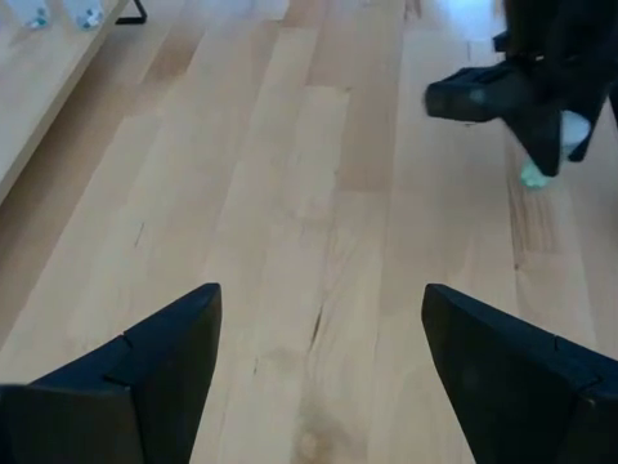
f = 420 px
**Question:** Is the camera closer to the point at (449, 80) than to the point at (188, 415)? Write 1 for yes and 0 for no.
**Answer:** 0

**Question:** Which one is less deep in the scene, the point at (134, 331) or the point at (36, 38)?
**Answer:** The point at (134, 331) is in front.

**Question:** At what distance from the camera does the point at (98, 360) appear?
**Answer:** 0.065m.

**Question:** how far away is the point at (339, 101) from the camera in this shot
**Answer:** About 0.425m from the camera.

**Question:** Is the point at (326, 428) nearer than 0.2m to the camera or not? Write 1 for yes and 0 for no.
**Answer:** 0

